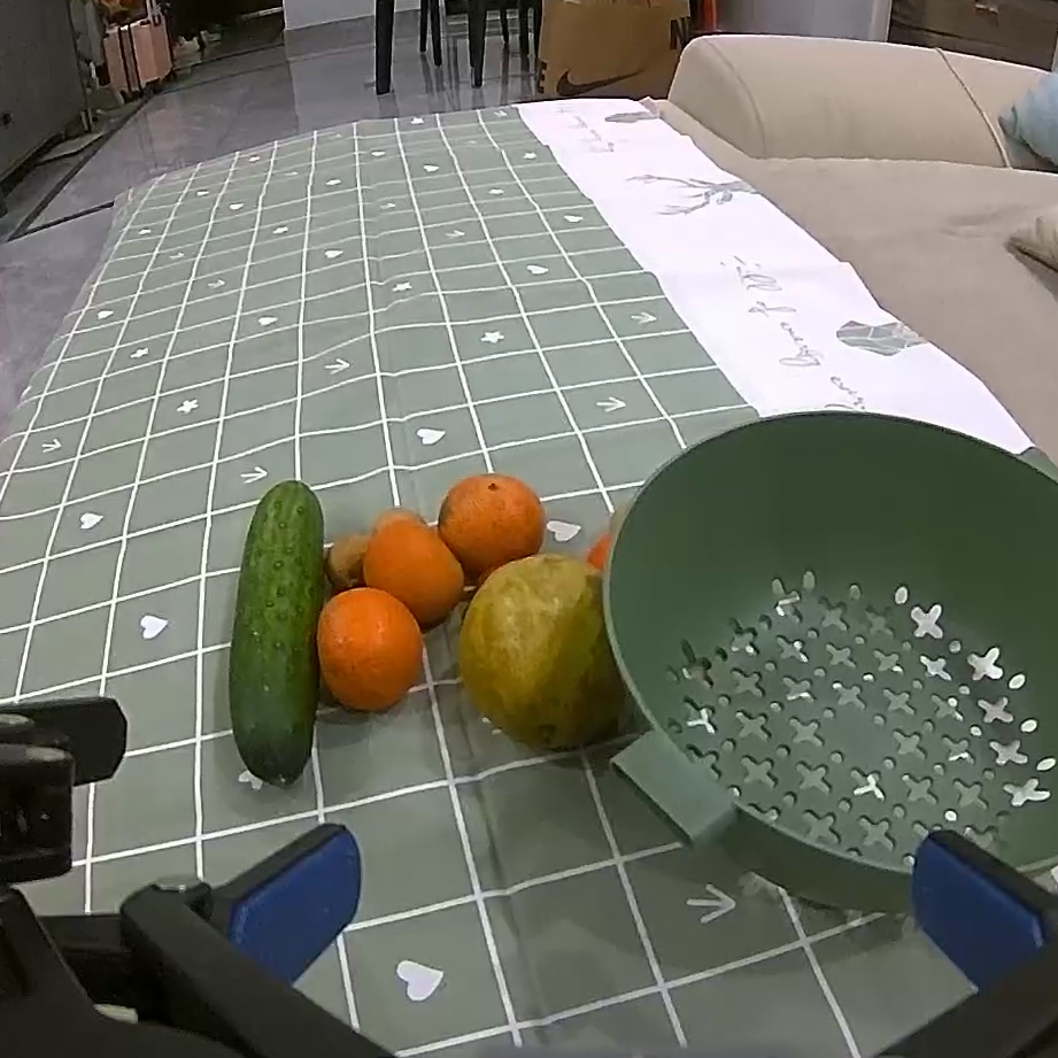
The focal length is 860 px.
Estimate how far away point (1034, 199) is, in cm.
74.7
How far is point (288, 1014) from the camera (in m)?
0.064
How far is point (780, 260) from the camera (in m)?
0.610
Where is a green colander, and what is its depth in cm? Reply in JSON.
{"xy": [872, 631], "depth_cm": 36.3}
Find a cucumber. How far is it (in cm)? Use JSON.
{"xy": [279, 585], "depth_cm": 32.3}
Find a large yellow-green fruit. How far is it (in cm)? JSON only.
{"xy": [540, 678], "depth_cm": 28.4}
